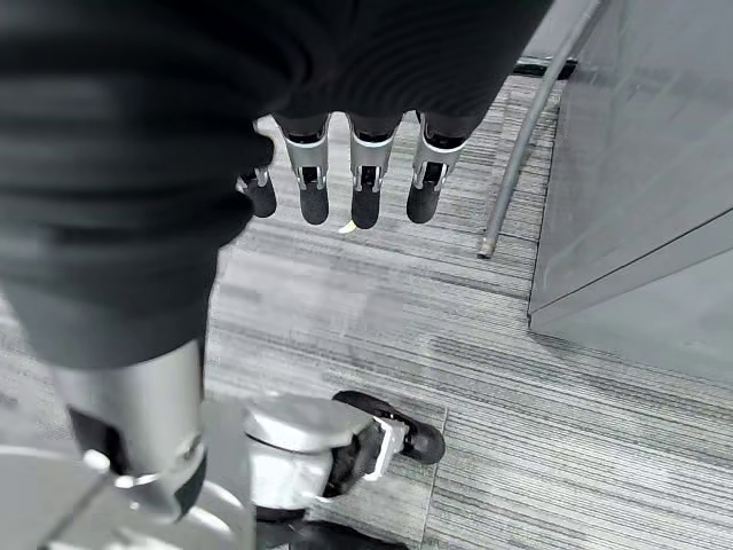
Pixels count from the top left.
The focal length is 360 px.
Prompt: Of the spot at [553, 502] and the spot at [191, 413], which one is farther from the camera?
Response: the spot at [553, 502]

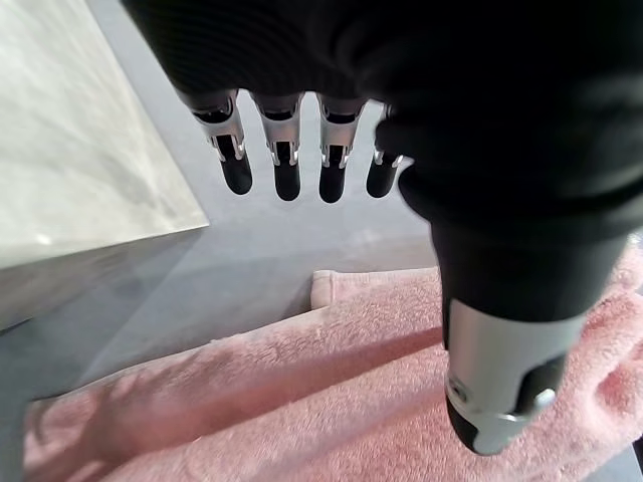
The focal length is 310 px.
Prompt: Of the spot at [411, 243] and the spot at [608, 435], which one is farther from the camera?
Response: the spot at [411, 243]

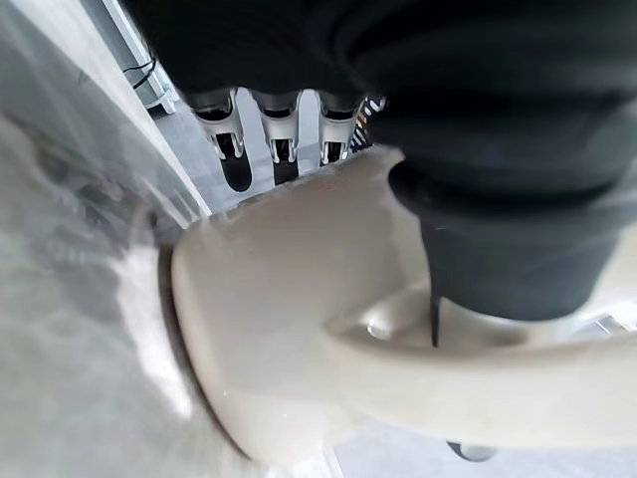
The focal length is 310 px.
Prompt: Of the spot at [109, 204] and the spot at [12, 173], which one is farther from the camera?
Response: the spot at [109, 204]

